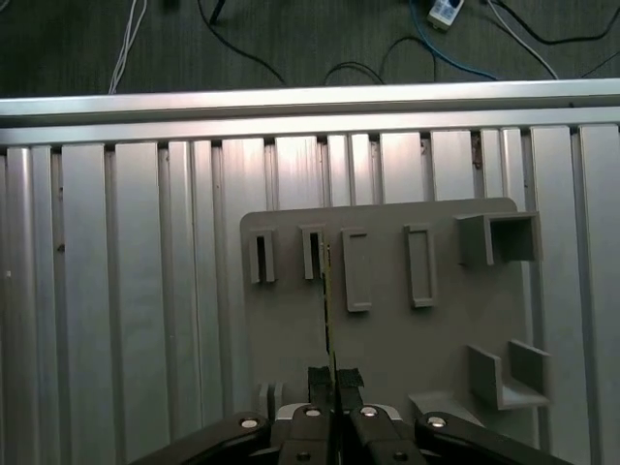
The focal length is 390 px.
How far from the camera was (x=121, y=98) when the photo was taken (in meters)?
0.285

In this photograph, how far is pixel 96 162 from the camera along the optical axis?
28.5cm

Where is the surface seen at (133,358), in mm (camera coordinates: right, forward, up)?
(-129, 280, -89)

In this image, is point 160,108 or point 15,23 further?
point 15,23

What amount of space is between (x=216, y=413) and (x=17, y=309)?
0.539ft

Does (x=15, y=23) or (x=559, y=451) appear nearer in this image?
(x=559, y=451)

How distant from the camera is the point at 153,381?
280 mm

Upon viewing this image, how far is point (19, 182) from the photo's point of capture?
0.282m

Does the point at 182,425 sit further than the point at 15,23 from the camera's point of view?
No

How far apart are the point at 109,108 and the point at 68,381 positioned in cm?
20.4

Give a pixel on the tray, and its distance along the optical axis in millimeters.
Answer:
(387, 339), 280 millimeters

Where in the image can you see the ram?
(328,301)

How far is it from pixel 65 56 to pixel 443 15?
114.8cm

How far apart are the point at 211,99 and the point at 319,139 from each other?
0.087 meters

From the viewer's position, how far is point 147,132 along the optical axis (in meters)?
0.286

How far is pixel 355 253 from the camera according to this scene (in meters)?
0.272

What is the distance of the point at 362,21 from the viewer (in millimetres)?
1165

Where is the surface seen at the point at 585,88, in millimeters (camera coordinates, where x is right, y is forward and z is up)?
(217, 296, 117)

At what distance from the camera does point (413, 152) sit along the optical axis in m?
0.292
